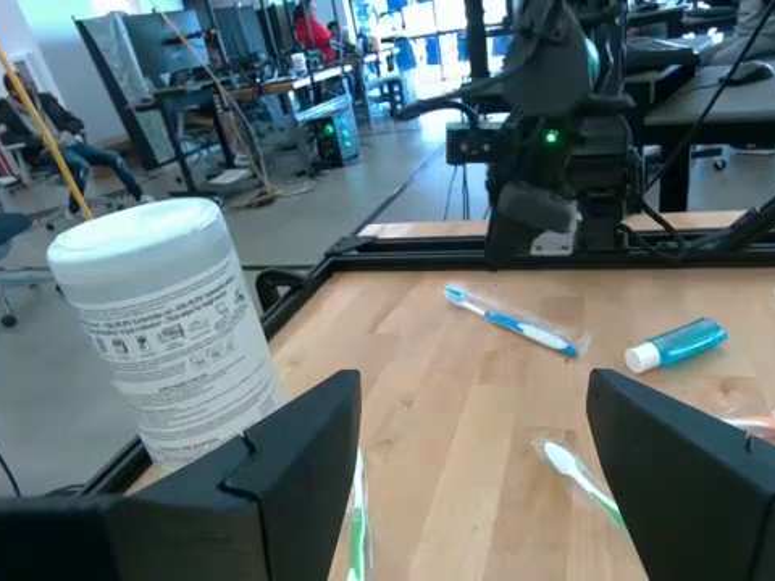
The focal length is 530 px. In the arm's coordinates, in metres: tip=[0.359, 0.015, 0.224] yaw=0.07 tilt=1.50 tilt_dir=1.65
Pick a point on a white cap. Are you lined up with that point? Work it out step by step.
White cap: pixel (643, 354)
Spot straight below the gripper: below the image
Gap right in the image ~ 0.152 m
Gap up in the image ~ 0.297 m
Image right, in the arm's axes = (cos(yaw), sin(yaw)) = (cos(0.07), sin(0.07)) = (0.998, 0.070)
Image up, in the arm's axes = (-sin(yaw), cos(yaw)) = (-0.070, 0.998)
Move = gap right * image right + gap up * image up = 0.152 * (0.998, 0.070) + 0.297 * (-0.070, 0.998) = (0.131, 0.307) m
Goal = tip + move = (0.359, 0.015) + (0.131, 0.307) = (0.490, 0.322) m
Length of the move = sqrt(0.131**2 + 0.307**2) = 0.334 m
Lined up (within 0.02 m)? 0.334 >= 0.02, so no
